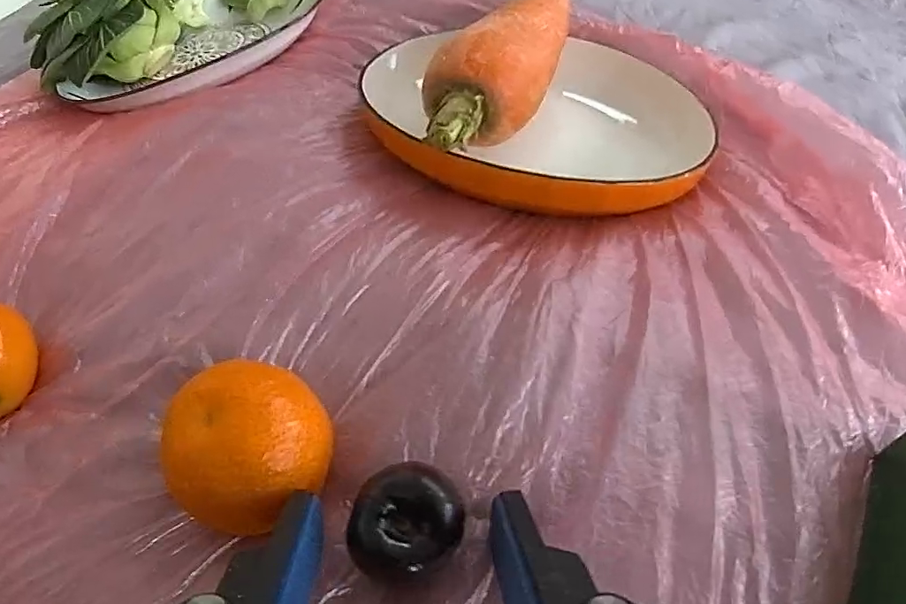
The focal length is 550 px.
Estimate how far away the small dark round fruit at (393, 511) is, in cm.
11.6
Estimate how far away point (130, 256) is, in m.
0.181
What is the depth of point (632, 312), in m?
0.158
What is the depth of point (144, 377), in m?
0.155
